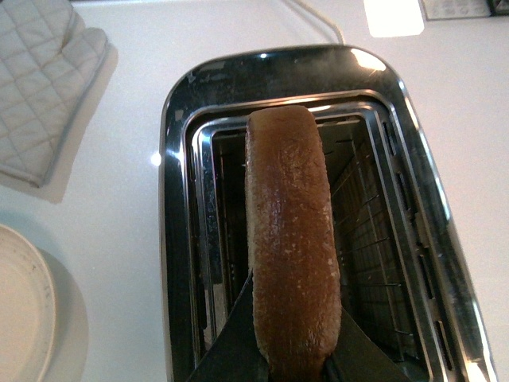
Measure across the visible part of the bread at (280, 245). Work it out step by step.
Actual size ≈ 1.9 cm
Edge pixels: (248, 248), (334, 241)
Apparent size = √((334 - 248)² + (248 - 241)²) = 86 px
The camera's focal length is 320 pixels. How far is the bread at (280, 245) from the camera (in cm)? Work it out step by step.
Depth = focal length · actual size / apparent size = 320 · 1.9 / 86 = 7.1 cm
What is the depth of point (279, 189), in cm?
7.0
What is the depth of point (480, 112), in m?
0.398
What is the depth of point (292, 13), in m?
0.444
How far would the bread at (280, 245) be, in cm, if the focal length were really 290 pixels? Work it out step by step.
Depth = focal length · actual size / apparent size = 290 · 1.9 / 86 = 6.4 cm
